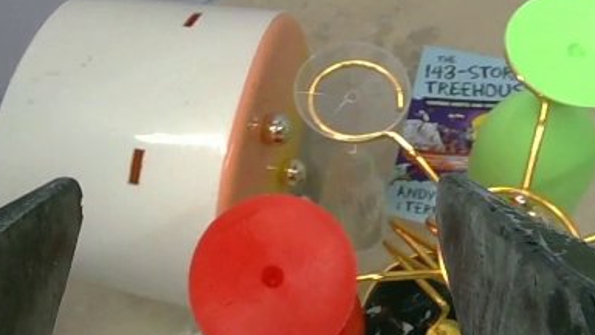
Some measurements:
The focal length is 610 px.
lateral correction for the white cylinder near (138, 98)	left
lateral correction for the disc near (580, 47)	right
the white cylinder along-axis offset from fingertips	17 centimetres
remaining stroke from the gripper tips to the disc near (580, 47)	14 centimetres
